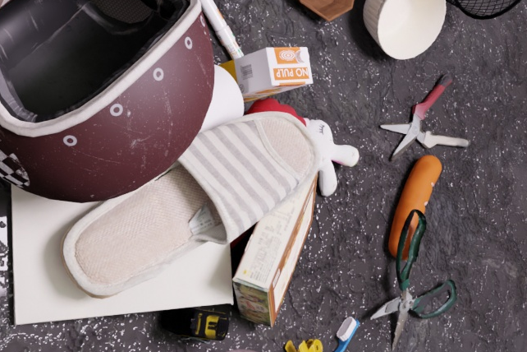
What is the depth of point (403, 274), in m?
1.02
